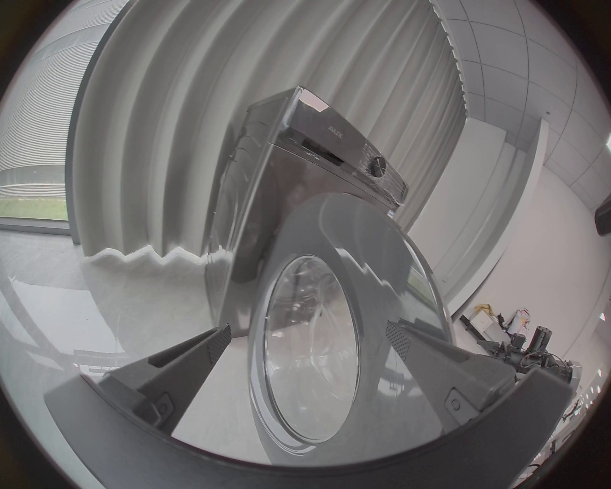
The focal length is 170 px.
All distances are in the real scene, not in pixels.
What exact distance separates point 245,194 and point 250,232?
83 mm

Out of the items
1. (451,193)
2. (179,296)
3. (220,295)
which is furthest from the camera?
(451,193)

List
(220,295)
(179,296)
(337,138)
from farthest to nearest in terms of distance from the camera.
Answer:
(179,296) → (220,295) → (337,138)

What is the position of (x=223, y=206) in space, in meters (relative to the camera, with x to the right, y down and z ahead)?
(-0.266, -0.122, 0.504)

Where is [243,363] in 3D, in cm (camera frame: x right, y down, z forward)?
(-24.0, 46.9, 53.4)

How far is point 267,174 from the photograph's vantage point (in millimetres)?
296

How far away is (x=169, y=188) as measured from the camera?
1.906 feet

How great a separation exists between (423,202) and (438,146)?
2.882 feet

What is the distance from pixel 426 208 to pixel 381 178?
2435mm

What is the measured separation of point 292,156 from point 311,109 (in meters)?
0.096

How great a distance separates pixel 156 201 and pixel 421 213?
3.064 metres

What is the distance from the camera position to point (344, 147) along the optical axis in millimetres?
330

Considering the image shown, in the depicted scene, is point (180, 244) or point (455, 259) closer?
point (180, 244)

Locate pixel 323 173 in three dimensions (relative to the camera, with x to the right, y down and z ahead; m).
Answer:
(0.042, -0.158, 0.352)

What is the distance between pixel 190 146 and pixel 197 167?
0.100 m

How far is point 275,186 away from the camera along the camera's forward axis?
12.57 inches

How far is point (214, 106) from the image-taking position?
1.649 feet

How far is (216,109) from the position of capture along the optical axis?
1.682 feet

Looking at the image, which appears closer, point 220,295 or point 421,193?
point 220,295

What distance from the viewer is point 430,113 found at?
3.545 ft

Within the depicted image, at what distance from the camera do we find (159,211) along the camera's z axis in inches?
23.73

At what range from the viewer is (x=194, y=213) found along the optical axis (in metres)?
0.725

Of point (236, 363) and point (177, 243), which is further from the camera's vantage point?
point (177, 243)
